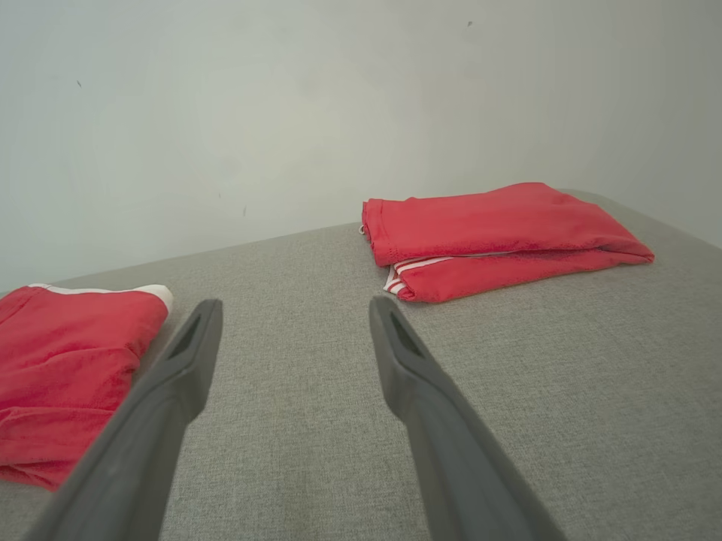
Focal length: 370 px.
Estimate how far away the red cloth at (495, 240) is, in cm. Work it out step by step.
True size ≈ 21.5 cm
Endpoints: (374, 253), (624, 227)
Size in pixels = √((624 - 374)² + (253 - 227)²) = 251 px
Distance from the camera = focal length · true size / size in pixels = 370 · 21.5 / 251 = 31.7 cm
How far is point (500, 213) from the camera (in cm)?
33.7
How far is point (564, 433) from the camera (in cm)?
18.6
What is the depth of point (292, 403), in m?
0.231
